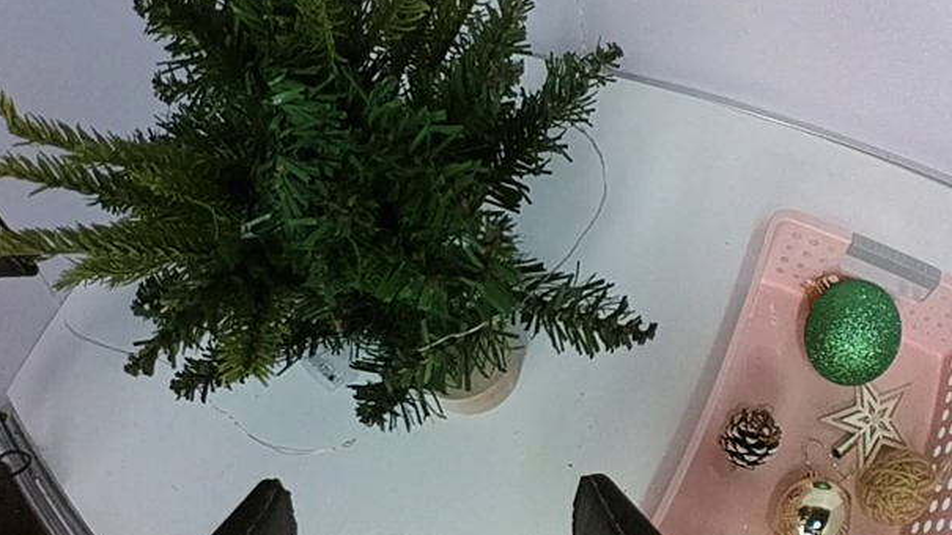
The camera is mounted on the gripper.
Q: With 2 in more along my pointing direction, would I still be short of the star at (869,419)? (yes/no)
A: yes
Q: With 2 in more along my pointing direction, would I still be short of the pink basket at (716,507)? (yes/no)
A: yes
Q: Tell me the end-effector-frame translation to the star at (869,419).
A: 12.9 in to the right / 6.8 in down / 5.6 in forward
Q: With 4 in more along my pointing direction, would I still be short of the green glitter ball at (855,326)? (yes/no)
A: yes
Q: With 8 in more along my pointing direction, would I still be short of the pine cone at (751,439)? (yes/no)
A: no
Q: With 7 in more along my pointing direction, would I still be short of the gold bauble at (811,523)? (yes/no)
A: no
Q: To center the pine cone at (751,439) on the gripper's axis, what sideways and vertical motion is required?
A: 8.3 in to the right / 6.6 in down
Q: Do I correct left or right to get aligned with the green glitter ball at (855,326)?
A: right
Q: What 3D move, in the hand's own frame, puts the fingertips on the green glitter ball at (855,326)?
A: 11.2 in to the right / 3.8 in down / 6.5 in forward
